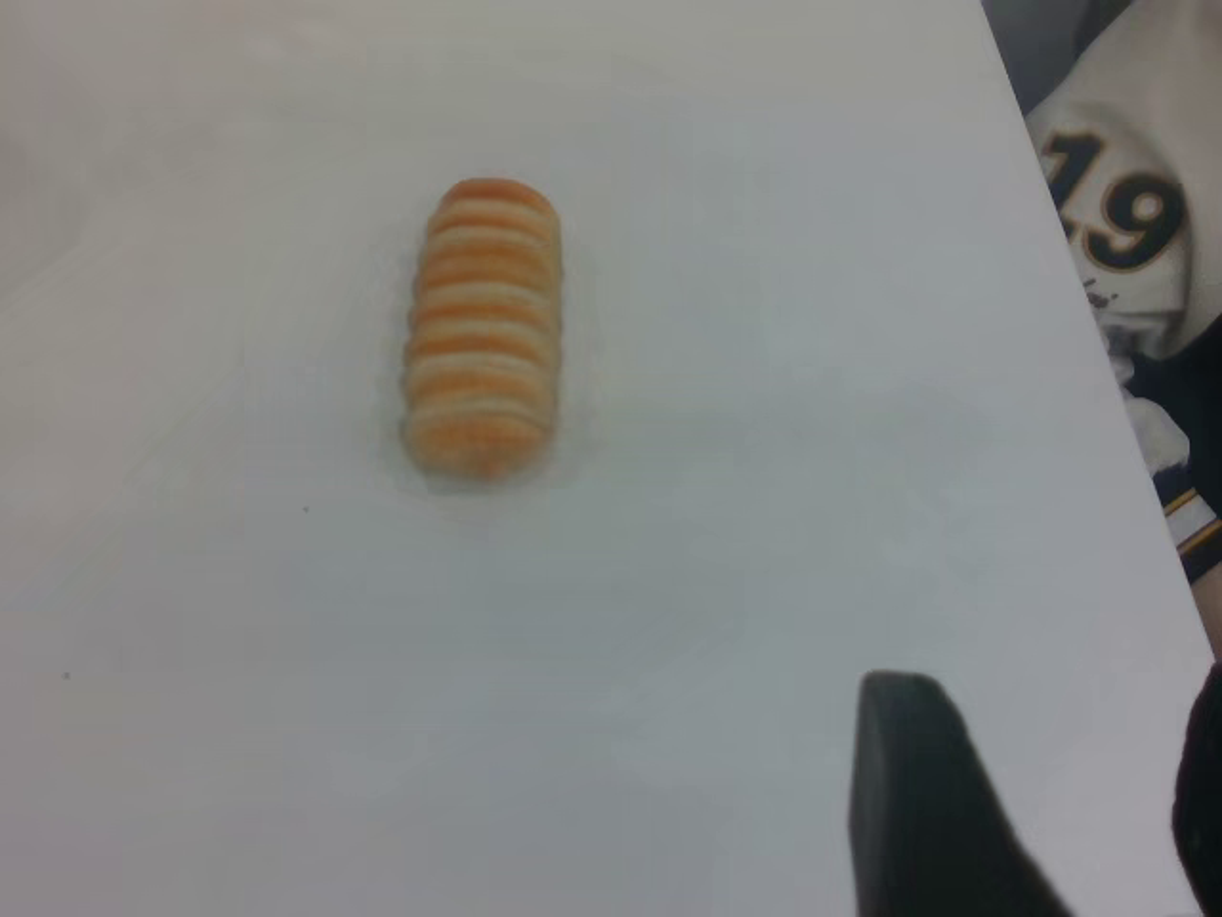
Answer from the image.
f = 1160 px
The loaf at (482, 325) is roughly 6cm across.
